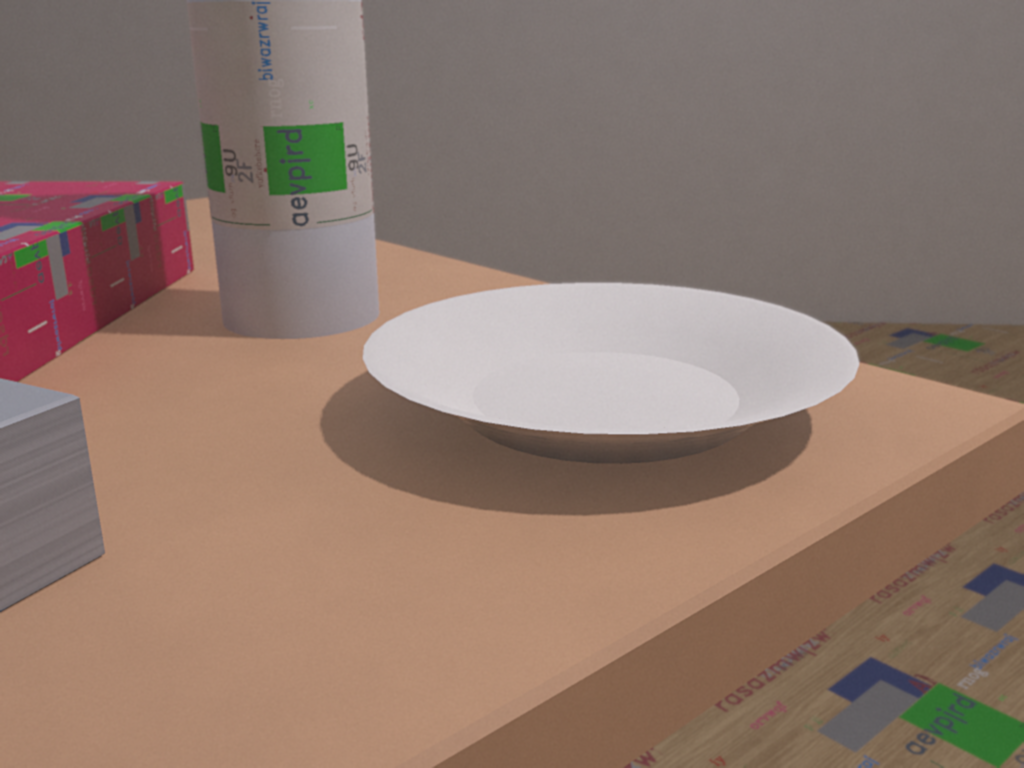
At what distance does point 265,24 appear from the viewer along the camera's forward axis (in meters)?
0.332

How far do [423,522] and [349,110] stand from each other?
0.594ft

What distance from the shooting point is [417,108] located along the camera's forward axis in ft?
9.717

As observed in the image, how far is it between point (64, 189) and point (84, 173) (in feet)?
9.740

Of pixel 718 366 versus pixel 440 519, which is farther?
pixel 718 366

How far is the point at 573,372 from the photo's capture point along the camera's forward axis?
318 mm

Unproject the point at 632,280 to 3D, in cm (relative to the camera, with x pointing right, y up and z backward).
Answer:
(36.5, 31.3, -307.1)

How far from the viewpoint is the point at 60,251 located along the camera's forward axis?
0.351 m

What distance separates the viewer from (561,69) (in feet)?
9.467

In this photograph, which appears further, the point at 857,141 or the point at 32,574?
the point at 857,141

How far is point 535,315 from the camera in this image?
1.135 feet

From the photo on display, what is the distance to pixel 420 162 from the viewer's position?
3.014 meters

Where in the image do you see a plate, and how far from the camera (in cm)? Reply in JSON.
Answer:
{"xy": [610, 367], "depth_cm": 32.2}

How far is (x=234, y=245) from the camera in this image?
36.2 centimetres

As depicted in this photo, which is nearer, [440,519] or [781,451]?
[440,519]

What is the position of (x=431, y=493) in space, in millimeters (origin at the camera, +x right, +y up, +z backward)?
(-20, -27, -247)

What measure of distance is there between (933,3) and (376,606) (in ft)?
9.799

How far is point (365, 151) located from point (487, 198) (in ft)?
8.867
